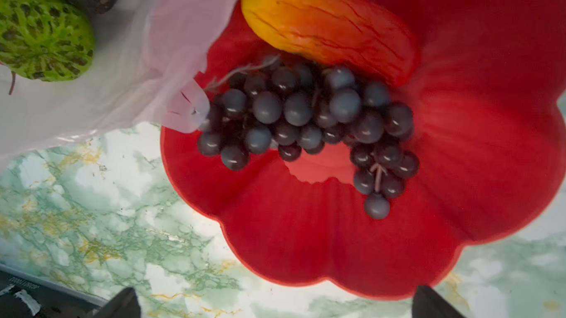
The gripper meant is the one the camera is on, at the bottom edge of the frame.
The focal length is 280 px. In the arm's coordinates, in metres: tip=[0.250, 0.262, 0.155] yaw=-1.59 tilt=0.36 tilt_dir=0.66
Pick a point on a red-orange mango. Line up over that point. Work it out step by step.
Red-orange mango: at (327, 20)
Going straight down, the gripper lands at: (309, 175)
Gap right in the image: about 0.012 m
Gap up in the image: about 0.104 m
Image right, in the arm's axes = (cos(yaw), sin(yaw)) = (cos(-1.59), sin(-1.59)) = (-0.019, -1.000)
Image up, in the arm's axes = (-sin(yaw), cos(yaw)) = (1.000, -0.019)
Move = gap right * image right + gap up * image up = 0.012 * (-0.019, -1.000) + 0.104 * (1.000, -0.019) = (0.104, -0.014) m
Goal = tip + move = (0.250, 0.262) + (0.104, -0.014) = (0.354, 0.248) m
Distance to move = sqrt(0.104^2 + (-0.014)^2) = 0.105 m
Lined up before moving (within 0.02 m)? 0.105 >= 0.02, so no
